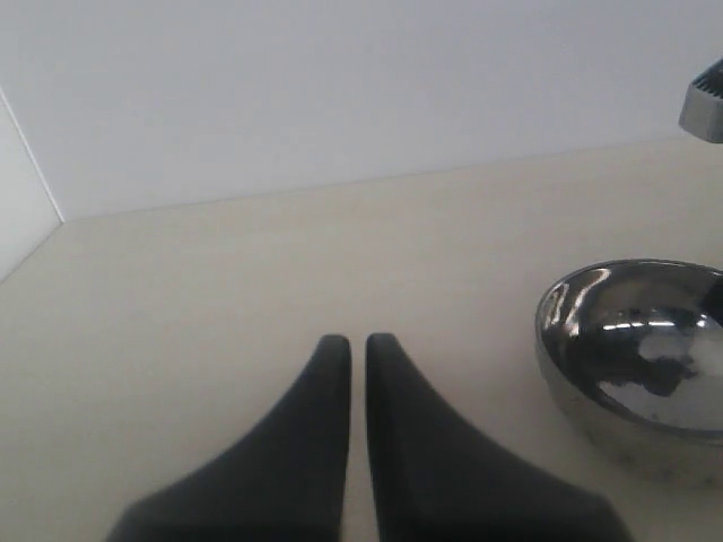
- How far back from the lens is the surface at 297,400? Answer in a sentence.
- Looking through the camera, the surface at 297,400 is about 90 millimeters away.
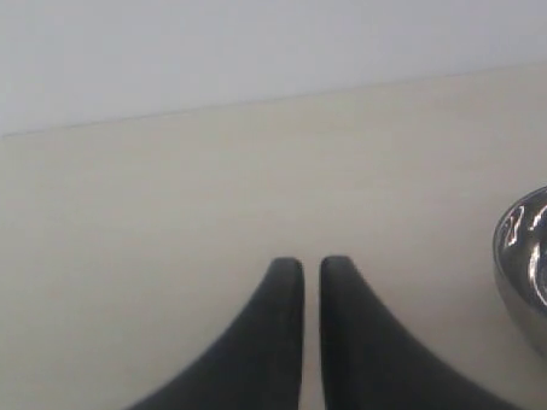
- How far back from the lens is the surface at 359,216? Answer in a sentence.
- Looking through the camera, the surface at 359,216 is about 473 millimeters away.
